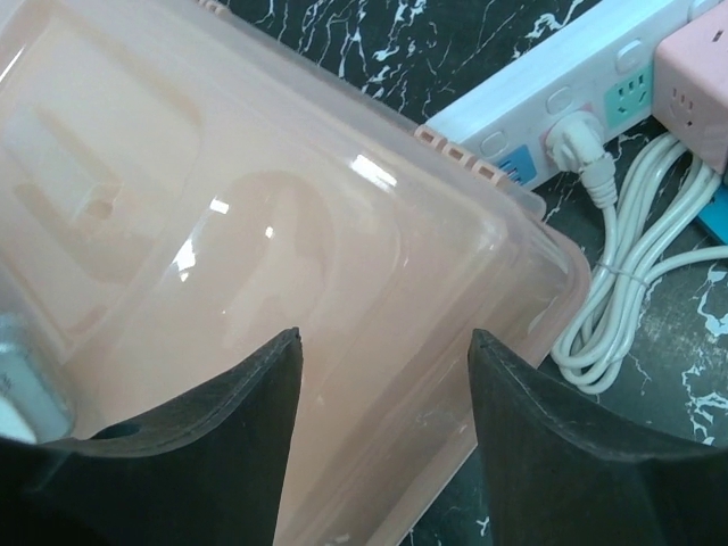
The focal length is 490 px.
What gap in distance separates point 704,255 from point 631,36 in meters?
0.13

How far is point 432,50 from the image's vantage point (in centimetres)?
39.8

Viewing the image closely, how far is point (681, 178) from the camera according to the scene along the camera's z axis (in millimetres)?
305

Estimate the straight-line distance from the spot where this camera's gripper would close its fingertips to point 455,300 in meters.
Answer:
0.03

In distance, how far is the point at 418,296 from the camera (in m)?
0.16

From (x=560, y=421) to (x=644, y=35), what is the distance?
256 mm

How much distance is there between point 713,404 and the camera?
27.7cm

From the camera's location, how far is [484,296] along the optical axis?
151mm

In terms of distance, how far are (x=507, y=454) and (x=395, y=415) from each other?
66 mm

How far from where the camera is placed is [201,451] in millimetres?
71

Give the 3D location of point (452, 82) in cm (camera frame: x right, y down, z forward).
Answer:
(7.0, -15.0, 38.6)

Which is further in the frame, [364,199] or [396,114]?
[396,114]

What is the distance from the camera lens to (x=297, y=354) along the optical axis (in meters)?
0.14

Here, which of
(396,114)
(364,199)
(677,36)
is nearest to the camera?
(364,199)

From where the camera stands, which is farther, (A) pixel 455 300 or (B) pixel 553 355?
(B) pixel 553 355

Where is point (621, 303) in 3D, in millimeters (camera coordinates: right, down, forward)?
(154, 18, 285)

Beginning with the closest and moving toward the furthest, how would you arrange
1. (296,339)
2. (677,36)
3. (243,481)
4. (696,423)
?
1. (243,481)
2. (296,339)
3. (677,36)
4. (696,423)

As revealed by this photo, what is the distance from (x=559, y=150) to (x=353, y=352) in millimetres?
194

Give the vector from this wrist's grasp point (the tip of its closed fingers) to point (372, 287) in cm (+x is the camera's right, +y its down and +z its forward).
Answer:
(-0.3, -1.6, 1.6)

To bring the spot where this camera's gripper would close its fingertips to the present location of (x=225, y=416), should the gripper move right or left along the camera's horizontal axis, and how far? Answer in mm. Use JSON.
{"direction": "left", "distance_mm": 29}

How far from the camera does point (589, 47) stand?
0.25 m

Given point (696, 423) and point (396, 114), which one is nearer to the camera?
point (696, 423)

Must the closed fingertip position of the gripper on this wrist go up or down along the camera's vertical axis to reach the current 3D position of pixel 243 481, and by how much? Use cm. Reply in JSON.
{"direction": "down", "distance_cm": 1.8}

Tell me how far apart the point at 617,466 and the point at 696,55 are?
0.901 ft

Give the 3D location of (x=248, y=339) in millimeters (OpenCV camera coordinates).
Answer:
(-43, 25, 187)

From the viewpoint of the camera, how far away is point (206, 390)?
0.10 meters

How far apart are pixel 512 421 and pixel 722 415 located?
10.33 inches
